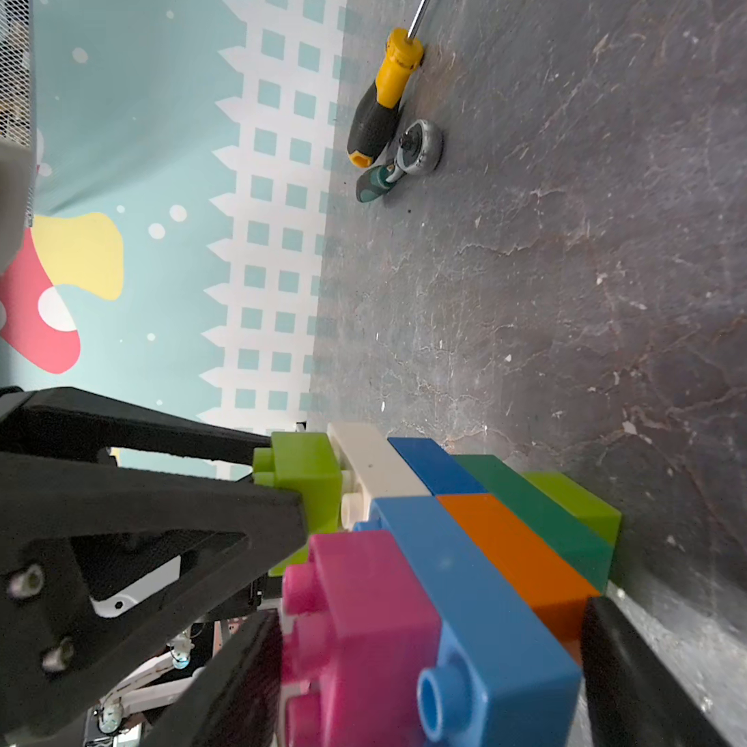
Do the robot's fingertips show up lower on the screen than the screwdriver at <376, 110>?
Yes.
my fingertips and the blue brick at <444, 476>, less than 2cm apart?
No
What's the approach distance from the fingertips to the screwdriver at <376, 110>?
344mm more.
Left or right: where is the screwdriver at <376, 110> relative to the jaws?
It's left for the screwdriver at <376, 110>.
